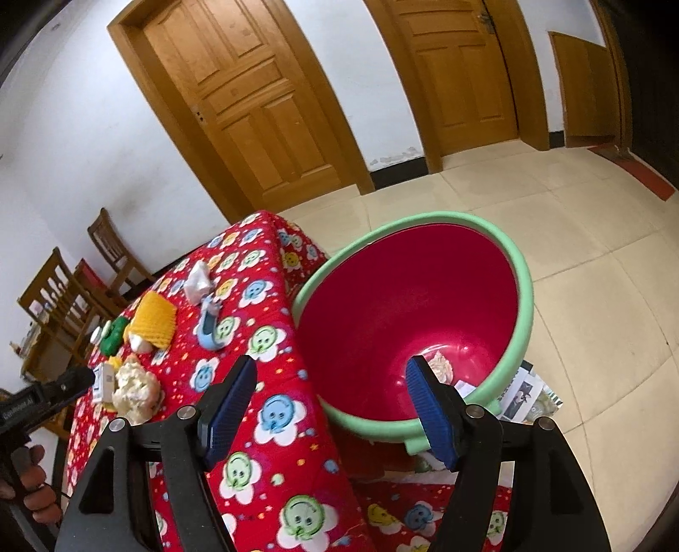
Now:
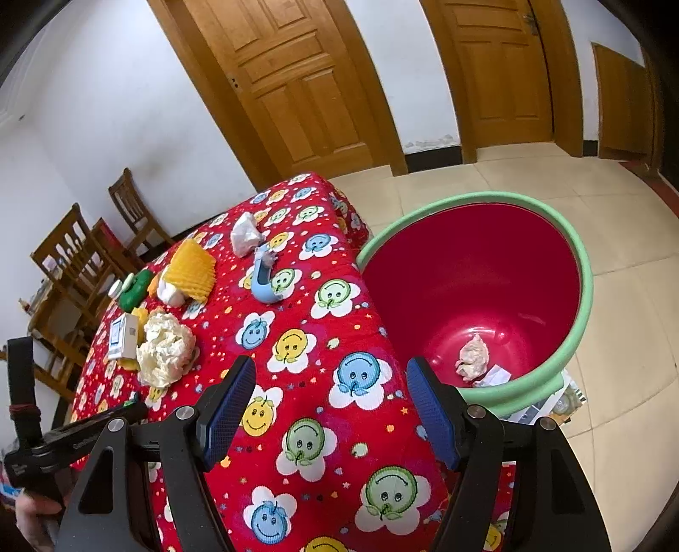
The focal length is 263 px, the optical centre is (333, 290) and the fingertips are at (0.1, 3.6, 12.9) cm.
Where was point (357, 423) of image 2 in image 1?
[276, 457]
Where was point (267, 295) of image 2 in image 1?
[210, 344]
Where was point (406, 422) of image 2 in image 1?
[315, 456]
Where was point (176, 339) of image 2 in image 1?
[142, 385]
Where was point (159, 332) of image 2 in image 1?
[128, 380]
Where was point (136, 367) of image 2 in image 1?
[116, 409]
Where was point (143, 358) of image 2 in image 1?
[118, 402]
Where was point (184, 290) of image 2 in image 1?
[148, 339]
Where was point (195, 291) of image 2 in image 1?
[158, 340]
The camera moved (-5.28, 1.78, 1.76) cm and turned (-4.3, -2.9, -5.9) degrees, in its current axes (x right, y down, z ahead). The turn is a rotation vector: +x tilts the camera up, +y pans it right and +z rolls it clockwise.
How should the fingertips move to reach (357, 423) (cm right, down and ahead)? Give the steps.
Match in image 1: (276, 457)
Lens distortion: too large to triangulate
Depth ≈ 13.1 cm
Right of the camera ≈ 1.3 cm
Down from the camera ≈ 7.3 cm
From the fingertips = (right, down, depth) - fingertips = (1.3, 7.3, 13.1) - (0.1, 3.6, 12.9) = (1.2, 3.7, 0.2) cm
Between the fingers? no
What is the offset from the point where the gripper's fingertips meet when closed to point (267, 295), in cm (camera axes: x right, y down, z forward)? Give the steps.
Match in image 1: (210, 344)
Lens distortion: too large to triangulate
Depth ≈ 21.4 cm
Right of the camera = (x - centre x) * depth / focal length = (267 - 333) * 21.4 / 263 = -5.4 cm
Down from the camera = (y - centre y) * depth / focal length = (295 - 290) * 21.4 / 263 = 0.4 cm
From the fingertips = (right, down, depth) - fingertips = (-5.4, 0.4, 21.4) - (0.1, 3.6, 12.9) = (-5.5, -3.2, 8.5) cm
Between the fingers? no
